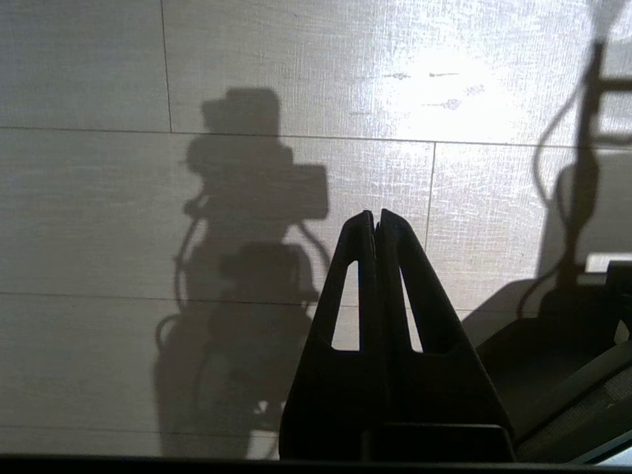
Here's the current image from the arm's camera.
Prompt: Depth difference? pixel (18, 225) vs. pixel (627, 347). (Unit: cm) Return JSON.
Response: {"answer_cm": 19.7}

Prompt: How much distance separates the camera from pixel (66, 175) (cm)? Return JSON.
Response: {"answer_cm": 49.3}

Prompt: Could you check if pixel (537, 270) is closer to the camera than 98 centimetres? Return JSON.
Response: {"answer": true}

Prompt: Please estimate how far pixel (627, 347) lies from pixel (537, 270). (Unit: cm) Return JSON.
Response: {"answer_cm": 17.2}

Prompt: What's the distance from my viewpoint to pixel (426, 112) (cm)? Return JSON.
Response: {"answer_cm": 44.5}

